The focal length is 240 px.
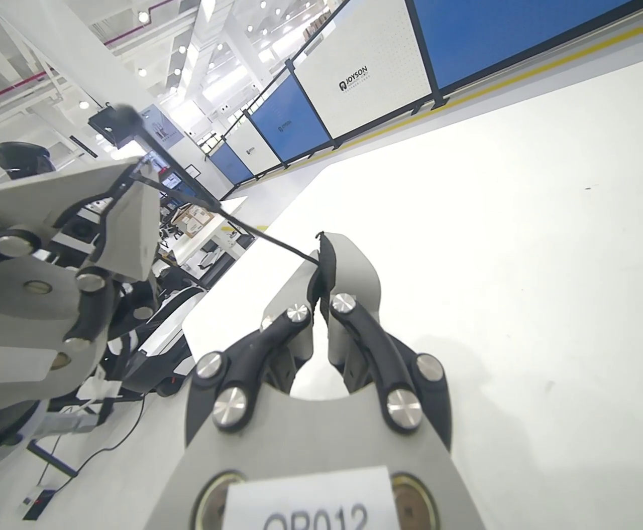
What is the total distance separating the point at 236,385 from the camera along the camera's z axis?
2.47 inches

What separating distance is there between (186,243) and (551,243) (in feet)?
5.865

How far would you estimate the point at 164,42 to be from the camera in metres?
4.625

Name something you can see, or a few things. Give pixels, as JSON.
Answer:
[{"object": "black zip tie", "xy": [259, 234]}]

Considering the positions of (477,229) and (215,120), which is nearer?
(477,229)

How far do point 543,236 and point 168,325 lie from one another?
1.729m

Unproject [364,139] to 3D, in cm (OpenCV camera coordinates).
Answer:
(44.4, -128.8, 252.8)

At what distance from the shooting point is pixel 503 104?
147.2 cm

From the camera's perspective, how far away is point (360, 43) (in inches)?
79.15

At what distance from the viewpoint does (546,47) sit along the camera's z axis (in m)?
1.504

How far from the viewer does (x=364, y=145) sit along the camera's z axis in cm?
241.5

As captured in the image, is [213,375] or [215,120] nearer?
[213,375]

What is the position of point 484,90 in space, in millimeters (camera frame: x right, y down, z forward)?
(1221, -1263, 1734)

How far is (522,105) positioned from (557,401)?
1.286ft

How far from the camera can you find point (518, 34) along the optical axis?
1.521 meters

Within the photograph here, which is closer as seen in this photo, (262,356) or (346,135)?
(262,356)

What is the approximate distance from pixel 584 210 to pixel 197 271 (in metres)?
2.845

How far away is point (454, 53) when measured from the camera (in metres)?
1.764
